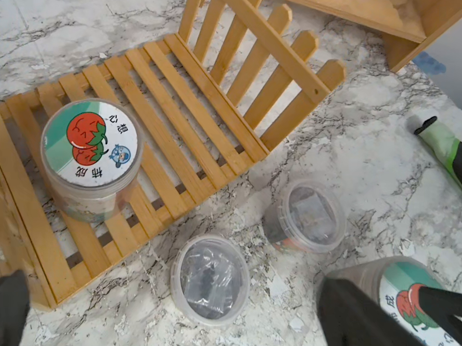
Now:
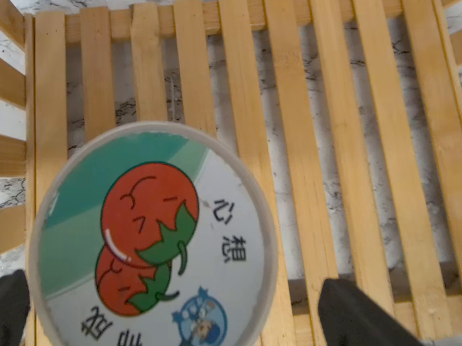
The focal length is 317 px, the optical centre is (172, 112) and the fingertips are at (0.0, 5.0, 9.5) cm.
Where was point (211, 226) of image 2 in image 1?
[111, 125]
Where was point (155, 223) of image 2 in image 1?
[90, 132]
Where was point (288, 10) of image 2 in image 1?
[119, 65]
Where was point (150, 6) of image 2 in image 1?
[46, 85]
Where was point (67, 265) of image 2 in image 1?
[61, 158]
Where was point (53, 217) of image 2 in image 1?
[48, 145]
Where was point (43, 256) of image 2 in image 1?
[49, 159]
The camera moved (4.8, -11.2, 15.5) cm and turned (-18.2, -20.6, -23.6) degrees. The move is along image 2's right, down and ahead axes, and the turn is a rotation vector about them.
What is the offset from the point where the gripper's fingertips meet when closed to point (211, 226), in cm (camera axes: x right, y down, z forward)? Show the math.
Same point in image 1: (111, 125)
Lens distortion: small
With the camera's turn undone = (111, 125) rotated by (18.2, 20.6, 23.6) degrees = (245, 21)
Disparity in y = 21 - 226 = -205 px
Pixels from centre = 21 - 112 = -91 px
Depth = (focal length × move down - pixels from centre × move ahead) / disparity = (317 × (-11.2) - (-91) × 15.5) / (-205) = (-3550.4 - (-1410.5)) / (-205) = -2139.9 / (-205) = 10.4 cm
Right of the camera ≈ 1.3 cm
Down from the camera ≈ 3.5 cm
Offset = (right, down, depth) - fingertips = (1.3, 3.5, 10.4) - (0.0, 5.0, 9.5) = (1.3, -1.5, 0.9) cm
Between the fingers? maybe
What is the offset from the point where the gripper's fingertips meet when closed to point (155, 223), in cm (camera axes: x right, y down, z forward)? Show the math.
Same point in image 1: (90, 132)
Lens distortion: small
With the camera's turn undone = (90, 132) rotated by (18.2, 20.6, 23.6) degrees = (223, 20)
Disparity in y = 20 - 223 = -203 px
Pixels from centre = 20 - 112 = -92 px
Depth = (focal length × move down - pixels from centre × move ahead) / disparity = (317 × (-11.2) - (-92) × 15.5) / (-203) = (-3550.4 - (-1426)) / (-203) = -2124.4 / (-203) = 10.5 cm
Right of the camera ≈ -0.6 cm
Down from the camera ≈ 3.4 cm
Offset = (right, down, depth) - fingertips = (-0.6, 3.4, 10.5) - (0.0, 5.0, 9.5) = (-0.6, -1.6, 1.0) cm
Between the fingers? no
